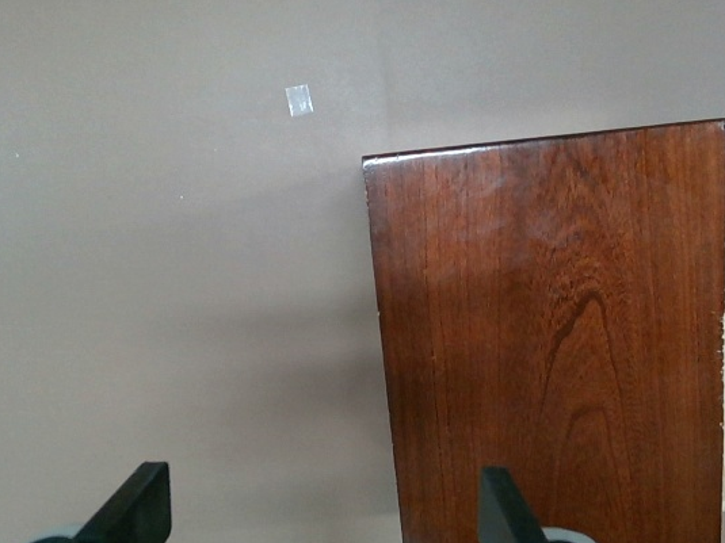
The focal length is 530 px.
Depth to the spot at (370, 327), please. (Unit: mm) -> It's about 597 mm away.
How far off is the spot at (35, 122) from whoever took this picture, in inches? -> Close to 21.9 in.
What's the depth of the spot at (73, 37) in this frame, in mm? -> The spot at (73, 37) sits about 543 mm away.
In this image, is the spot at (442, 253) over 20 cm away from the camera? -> Yes.
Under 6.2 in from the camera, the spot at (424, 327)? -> No.
